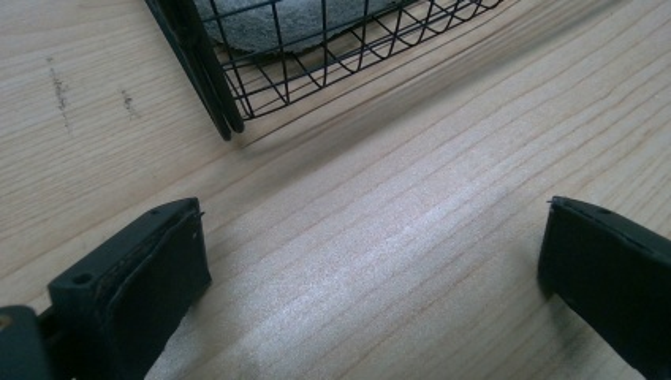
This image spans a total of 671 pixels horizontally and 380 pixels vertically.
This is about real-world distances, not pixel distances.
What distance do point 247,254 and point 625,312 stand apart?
0.09 meters

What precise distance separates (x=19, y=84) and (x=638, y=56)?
24.2cm

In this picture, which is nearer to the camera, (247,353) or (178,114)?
(247,353)

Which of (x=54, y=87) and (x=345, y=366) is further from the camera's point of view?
(x=54, y=87)

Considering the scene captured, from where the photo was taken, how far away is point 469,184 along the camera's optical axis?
11.2cm

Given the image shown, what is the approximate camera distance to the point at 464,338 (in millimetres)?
91

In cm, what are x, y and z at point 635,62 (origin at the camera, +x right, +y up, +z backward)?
(11.8, 5.1, -13.5)

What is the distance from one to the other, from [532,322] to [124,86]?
159 millimetres

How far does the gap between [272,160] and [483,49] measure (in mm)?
96

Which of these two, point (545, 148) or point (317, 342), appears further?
point (545, 148)

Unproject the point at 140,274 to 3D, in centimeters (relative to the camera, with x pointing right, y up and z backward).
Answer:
(-3.5, -1.5, -6.1)

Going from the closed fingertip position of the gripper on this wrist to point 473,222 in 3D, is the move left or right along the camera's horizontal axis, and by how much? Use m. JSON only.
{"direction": "right", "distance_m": 0.033}

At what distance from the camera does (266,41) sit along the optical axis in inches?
4.82

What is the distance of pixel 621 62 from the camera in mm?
135

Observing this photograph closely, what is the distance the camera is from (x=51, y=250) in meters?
0.10

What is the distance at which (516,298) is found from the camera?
96 mm

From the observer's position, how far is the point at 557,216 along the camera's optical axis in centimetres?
8.2

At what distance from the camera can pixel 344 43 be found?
13.9 cm

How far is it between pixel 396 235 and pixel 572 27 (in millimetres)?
122

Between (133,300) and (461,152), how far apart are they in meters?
0.10

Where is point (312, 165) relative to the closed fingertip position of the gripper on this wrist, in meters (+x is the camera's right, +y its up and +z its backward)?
(-0.017, 0.016, -0.002)

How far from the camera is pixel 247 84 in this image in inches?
5.11

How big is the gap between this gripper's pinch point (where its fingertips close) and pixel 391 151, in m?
0.02

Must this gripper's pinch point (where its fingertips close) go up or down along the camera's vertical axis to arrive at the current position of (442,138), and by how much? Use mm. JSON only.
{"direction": "up", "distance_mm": 25}

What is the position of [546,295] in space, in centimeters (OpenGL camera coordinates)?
(5.9, -3.0, -9.6)
